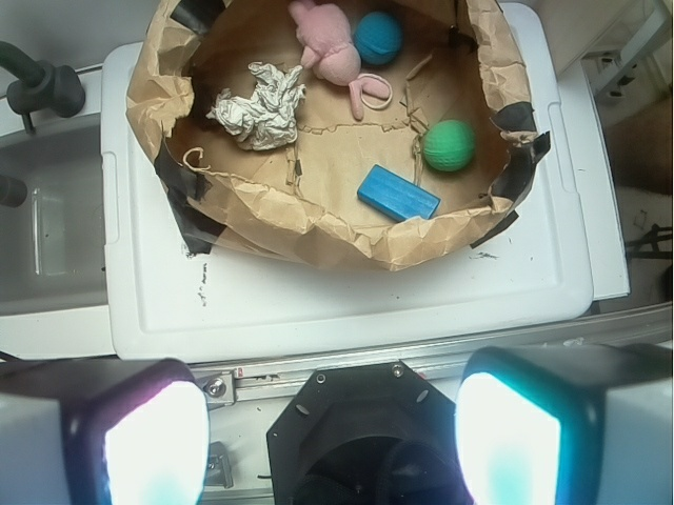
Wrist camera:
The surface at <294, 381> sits 30 centimetres from the camera.
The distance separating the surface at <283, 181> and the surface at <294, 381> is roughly 18 centimetres.
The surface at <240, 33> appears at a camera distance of 30 centimetres.
